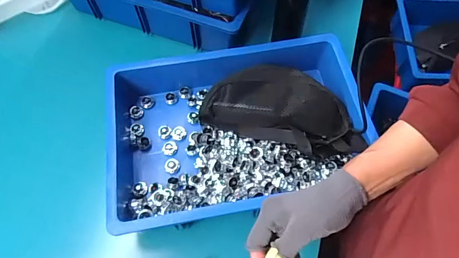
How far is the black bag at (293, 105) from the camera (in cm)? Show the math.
Endpoints: (203, 99), (367, 145)
Physical size ≈ 31.2 cm
Size in pixels = sqrt((367 - 203)^2 + (145 - 99)^2) = 170 px
Focal length ≈ 330 px
Distance from the camera = focal length * physical size / size in pixels = 330 * 31.2 / 170 = 60.6 cm
